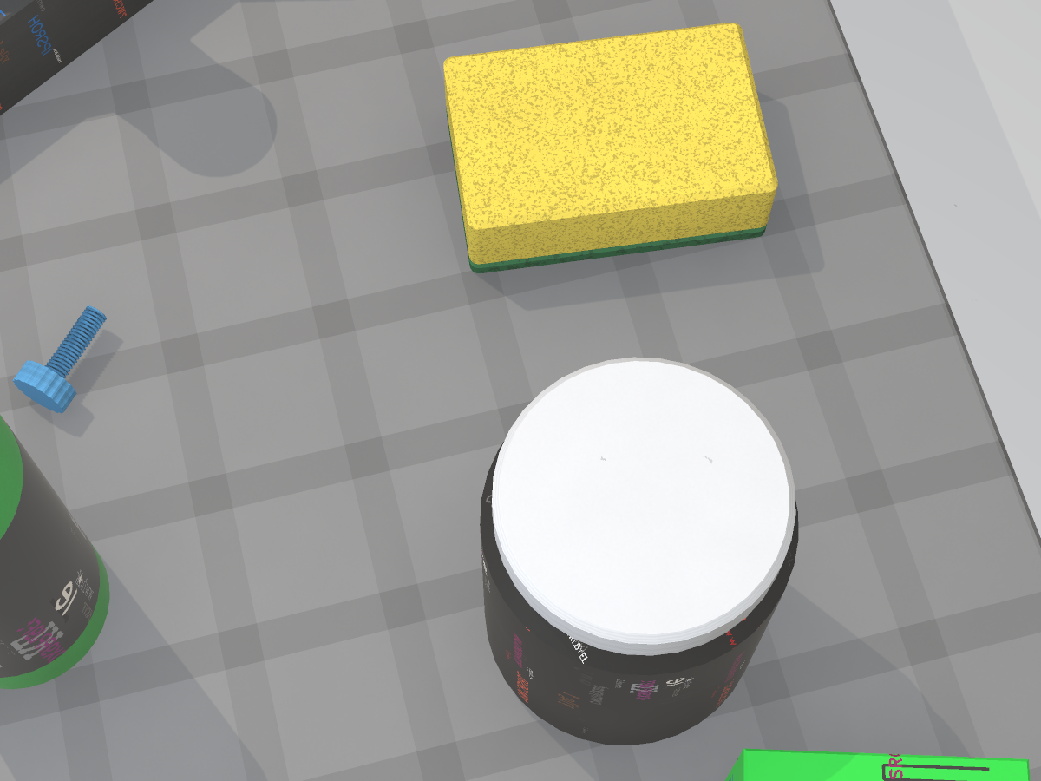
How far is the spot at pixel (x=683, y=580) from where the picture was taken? Approximately 442 mm.
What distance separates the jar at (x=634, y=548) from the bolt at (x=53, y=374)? Approximately 222 mm.
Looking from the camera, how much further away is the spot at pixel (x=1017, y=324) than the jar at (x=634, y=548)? Approximately 1031 mm.
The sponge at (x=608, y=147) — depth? Approximately 583 mm.
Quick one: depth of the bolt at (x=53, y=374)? Approximately 568 mm.
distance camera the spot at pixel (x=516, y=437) Approximately 457 mm.
